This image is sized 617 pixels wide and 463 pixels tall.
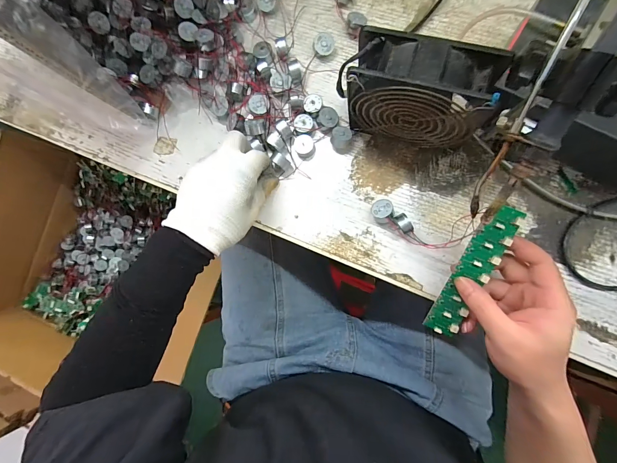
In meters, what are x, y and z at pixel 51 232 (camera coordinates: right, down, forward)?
(-0.533, 0.001, 0.610)

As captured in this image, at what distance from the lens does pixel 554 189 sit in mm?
315

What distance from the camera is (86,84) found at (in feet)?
0.938

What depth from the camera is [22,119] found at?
41.5 centimetres

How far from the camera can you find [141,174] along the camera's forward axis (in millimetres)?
385

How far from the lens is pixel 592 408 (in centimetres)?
73.3

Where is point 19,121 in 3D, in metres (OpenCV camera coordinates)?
(-0.409, -0.156, 0.416)

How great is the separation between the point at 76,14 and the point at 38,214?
0.390m

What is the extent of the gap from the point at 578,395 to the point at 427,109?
93.0cm

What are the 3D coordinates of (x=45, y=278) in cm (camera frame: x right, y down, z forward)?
(-55.0, 9.9, 61.6)

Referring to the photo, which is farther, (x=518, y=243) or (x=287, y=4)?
(x=287, y=4)

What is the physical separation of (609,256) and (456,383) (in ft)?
0.802

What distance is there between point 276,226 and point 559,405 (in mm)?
318

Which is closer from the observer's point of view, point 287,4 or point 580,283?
point 580,283

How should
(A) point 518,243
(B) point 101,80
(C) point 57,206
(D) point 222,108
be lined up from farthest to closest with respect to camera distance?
(C) point 57,206 > (D) point 222,108 > (B) point 101,80 > (A) point 518,243

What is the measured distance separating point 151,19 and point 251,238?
306mm

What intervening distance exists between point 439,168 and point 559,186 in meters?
0.124

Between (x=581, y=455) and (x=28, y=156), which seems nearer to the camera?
(x=581, y=455)

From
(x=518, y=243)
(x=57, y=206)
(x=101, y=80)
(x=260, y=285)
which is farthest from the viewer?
(x=57, y=206)

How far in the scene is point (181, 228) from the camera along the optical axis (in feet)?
0.918

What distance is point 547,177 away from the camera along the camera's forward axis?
31.7 centimetres

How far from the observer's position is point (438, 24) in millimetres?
348

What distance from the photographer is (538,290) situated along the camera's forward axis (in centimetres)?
25.4
